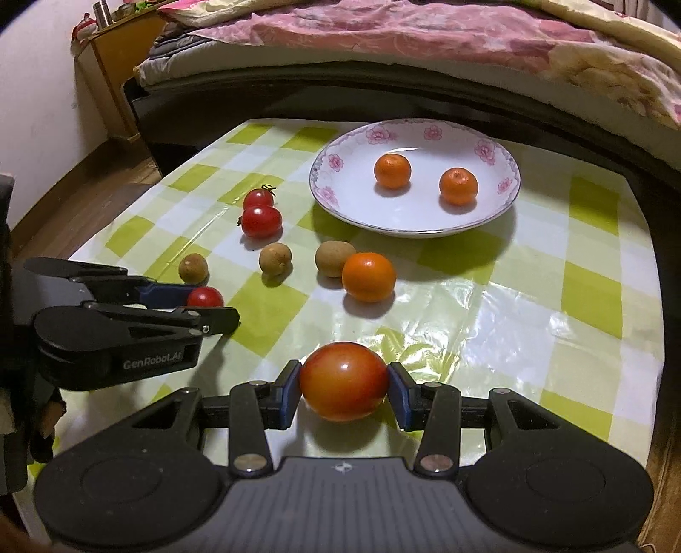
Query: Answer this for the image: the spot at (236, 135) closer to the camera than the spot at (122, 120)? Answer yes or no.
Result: yes
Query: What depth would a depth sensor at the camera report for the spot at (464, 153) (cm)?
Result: approx. 27.7 cm
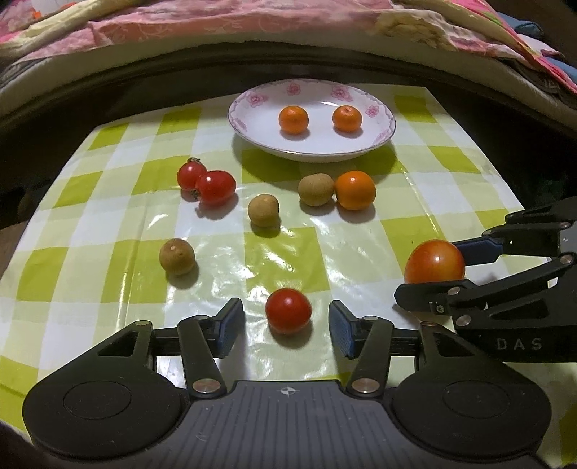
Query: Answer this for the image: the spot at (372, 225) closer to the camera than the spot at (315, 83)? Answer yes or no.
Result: yes
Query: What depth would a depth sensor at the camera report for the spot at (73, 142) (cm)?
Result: approx. 33.9 cm
